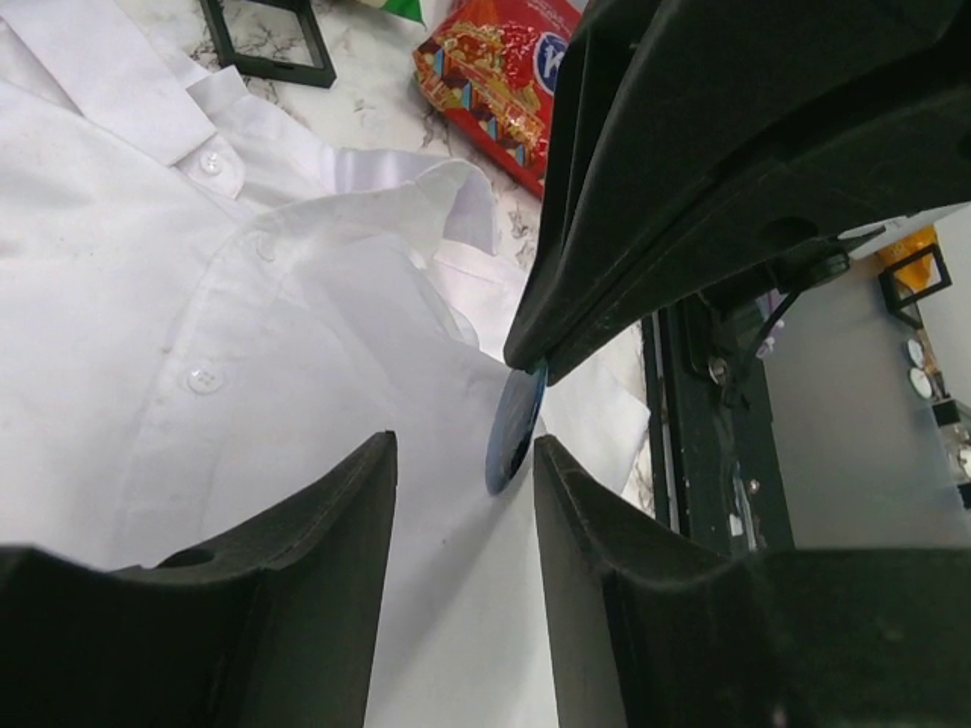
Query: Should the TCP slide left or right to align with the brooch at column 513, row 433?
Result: right
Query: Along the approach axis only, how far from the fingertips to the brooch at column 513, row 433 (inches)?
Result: 0.2 in
